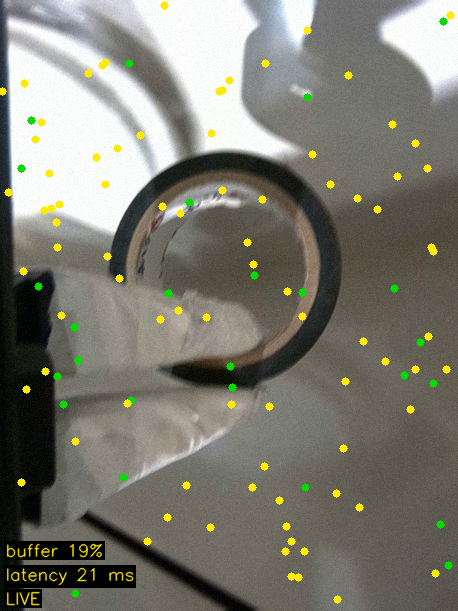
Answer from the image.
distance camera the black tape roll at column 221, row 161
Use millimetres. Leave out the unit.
129
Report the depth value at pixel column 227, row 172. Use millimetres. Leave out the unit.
129
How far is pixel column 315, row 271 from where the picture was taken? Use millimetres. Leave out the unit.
125
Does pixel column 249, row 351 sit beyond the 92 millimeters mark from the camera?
yes
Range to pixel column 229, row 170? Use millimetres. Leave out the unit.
128
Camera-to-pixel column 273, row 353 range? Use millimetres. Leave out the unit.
123
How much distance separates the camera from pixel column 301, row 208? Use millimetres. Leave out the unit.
126
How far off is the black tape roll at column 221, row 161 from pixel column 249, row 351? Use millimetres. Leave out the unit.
59
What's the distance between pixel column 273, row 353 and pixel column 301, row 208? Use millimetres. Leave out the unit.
45
